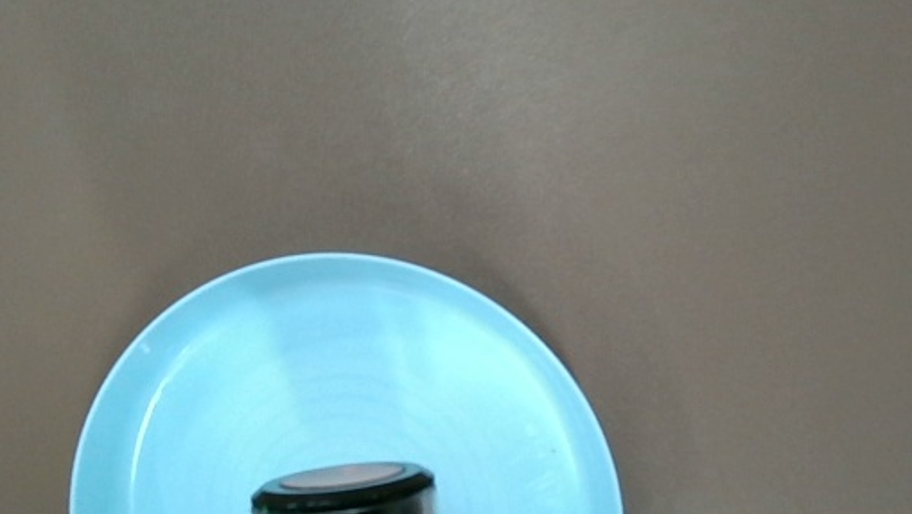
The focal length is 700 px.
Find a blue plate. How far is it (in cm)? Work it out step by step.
Location: (315, 360)
Endpoints: (78, 450), (609, 454)
Size in pixels = √((609 - 78)² + (454 - 450)²) = 531 px
Actual size ≈ 17.6 cm
Distance from the camera = focal length × actual size / size in pixels = 700 × 17.6 / 531 = 23.2 cm
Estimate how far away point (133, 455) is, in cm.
24.4
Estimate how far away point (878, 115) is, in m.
0.218
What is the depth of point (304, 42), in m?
0.231
